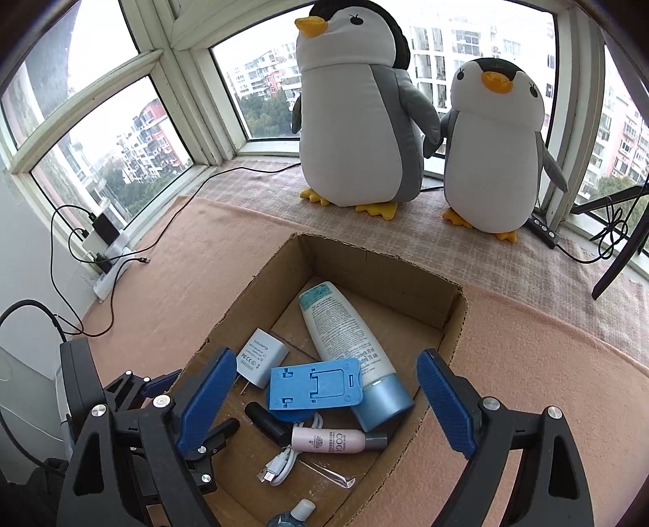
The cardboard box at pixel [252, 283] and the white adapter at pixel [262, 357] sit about 6.6 cm from each other.
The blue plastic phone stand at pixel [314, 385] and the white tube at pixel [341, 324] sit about 5.5 cm from each other.
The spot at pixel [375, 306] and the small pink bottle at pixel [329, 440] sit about 13.1 cm from each other.
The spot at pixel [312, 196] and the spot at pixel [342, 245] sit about 18.0 cm from each other.
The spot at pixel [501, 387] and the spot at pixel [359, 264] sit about 17.6 cm from each other.
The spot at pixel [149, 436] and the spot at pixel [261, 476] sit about 14.7 cm from each other.
